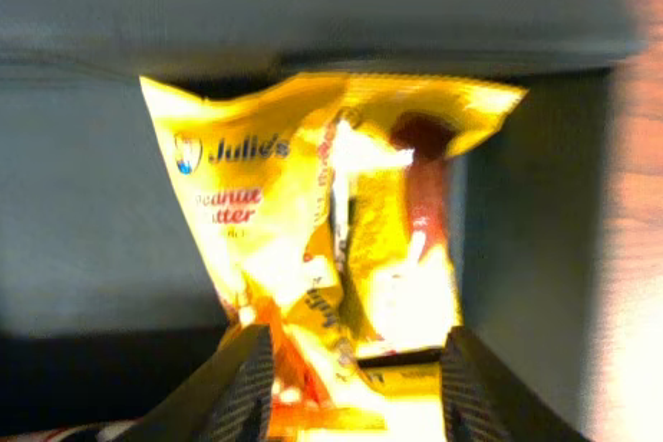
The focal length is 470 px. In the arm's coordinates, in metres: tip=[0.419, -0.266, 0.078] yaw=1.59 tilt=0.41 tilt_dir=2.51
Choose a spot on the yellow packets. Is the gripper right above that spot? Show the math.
Yellow packets: at (263, 198)
Where the gripper would land: (311, 278)
Gap right in the picture ≈ -0.014 m
Gap up in the picture ≈ 0.024 m
Picture right, in the arm's axes = (cos(yaw), sin(yaw)) = (cos(1.59), sin(1.59)) = (-0.019, 1.000)
Picture up, in the arm's axes = (-sin(yaw), cos(yaw)) = (-1.000, -0.019)
Move = gap right × picture right + gap up × picture up = -0.014 × (-0.019, 1.000) + 0.024 × (-1.000, -0.019) = (-0.024, -0.014) m
Target = tip + move = (0.419, -0.266) + (-0.024, -0.014) = (0.395, -0.280) m
Length of the move = √((-0.024)² + (-0.014)²) = 0.028 m
Lined up (within 0.02 m)? 0.028 ≥ 0.02, so no
